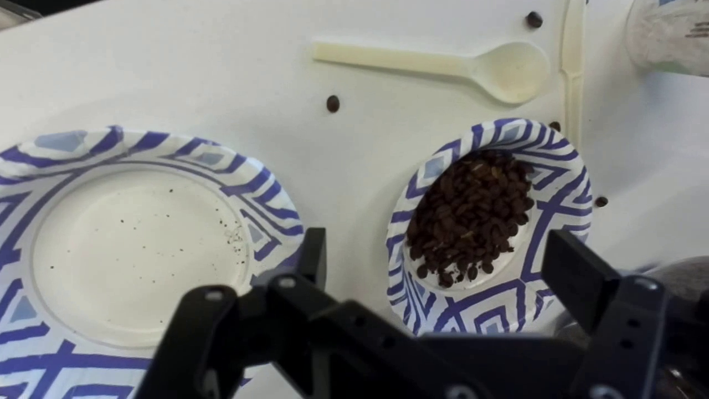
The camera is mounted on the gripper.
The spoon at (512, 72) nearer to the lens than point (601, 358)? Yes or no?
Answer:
no
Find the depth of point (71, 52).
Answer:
The z-distance from the camera to point (71, 52) is 6.9 inches.
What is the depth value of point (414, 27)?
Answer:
By my estimate, point (414, 27) is 8.7 inches from the camera.
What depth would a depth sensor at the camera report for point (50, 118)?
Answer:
Point (50, 118) has a depth from the camera of 7.0 inches.
